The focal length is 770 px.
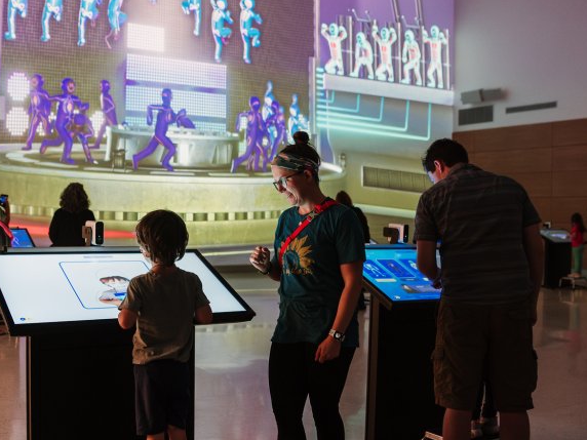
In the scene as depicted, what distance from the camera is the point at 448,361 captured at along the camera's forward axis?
3083mm

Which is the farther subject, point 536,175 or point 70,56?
point 536,175

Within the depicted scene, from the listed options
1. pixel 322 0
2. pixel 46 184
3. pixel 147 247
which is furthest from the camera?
pixel 322 0

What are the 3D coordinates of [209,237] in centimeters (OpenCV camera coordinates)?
(-151, 31, 1379)

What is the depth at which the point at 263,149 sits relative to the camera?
48.0 ft

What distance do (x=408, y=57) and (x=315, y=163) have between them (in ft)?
48.4

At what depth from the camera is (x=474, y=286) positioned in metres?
3.03

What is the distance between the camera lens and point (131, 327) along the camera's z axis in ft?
9.00

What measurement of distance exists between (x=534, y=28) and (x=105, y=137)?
925 centimetres

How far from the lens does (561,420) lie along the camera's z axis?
4606 mm

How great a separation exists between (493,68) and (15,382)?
47.2ft

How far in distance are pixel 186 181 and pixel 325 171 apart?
314 centimetres

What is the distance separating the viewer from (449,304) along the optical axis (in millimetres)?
3092

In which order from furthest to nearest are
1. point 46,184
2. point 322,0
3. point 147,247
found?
point 322,0
point 46,184
point 147,247

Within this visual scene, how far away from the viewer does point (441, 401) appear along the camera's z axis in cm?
309

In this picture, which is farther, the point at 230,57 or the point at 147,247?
the point at 230,57

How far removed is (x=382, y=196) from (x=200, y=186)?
4507 millimetres

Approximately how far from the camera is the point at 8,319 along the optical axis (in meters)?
2.55

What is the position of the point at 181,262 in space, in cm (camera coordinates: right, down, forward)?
(-49, 18, 332)

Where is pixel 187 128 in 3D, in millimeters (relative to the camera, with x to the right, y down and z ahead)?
(-1919, -1646, 13786)

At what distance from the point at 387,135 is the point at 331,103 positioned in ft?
5.26

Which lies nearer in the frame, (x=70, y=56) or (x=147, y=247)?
(x=147, y=247)

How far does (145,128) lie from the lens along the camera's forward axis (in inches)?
526
